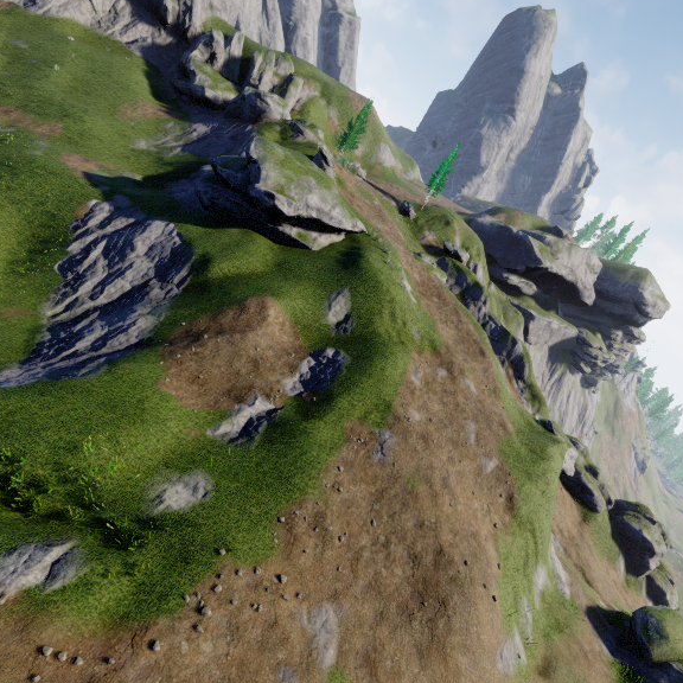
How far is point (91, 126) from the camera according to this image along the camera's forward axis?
4447 cm

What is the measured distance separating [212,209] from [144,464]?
87.0ft

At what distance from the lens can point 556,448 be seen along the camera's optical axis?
96.1 feet

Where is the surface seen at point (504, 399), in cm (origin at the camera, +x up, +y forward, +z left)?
(-497, 3243, -1418)

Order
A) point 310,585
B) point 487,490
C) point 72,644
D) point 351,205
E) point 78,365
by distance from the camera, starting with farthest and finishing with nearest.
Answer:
point 351,205 > point 487,490 > point 78,365 > point 310,585 > point 72,644

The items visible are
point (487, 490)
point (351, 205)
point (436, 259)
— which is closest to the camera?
point (487, 490)

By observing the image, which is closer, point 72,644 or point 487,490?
point 72,644

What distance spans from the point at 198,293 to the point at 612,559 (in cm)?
4684

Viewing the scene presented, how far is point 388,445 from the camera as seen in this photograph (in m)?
22.2

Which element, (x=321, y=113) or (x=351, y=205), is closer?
(x=351, y=205)

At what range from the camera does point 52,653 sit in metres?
10.6

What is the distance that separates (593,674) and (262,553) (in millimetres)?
20707

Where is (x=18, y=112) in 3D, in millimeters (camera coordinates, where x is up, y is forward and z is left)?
(24507, 41790, 34406)

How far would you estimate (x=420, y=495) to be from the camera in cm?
2039

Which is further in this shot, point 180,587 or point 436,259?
point 436,259

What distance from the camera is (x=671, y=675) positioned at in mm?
21787

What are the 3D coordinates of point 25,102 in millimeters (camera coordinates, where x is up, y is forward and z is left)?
(26248, 42964, 34608)

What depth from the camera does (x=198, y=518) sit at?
1589 centimetres

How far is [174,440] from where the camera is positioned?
18.8 metres

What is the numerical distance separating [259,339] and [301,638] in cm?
1714

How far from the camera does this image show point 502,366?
147ft

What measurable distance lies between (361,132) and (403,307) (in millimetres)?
39539

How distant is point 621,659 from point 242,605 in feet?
84.4
